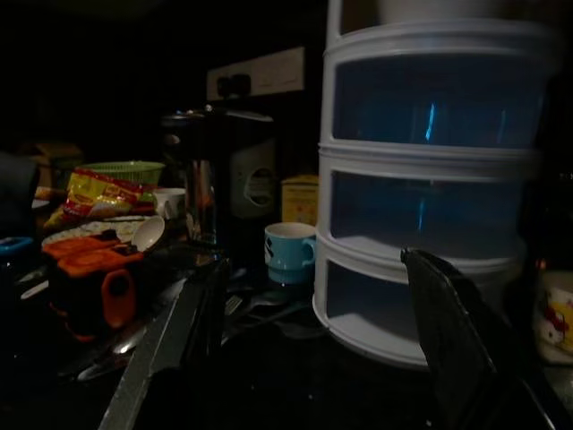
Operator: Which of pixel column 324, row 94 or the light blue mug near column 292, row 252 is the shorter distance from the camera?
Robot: pixel column 324, row 94
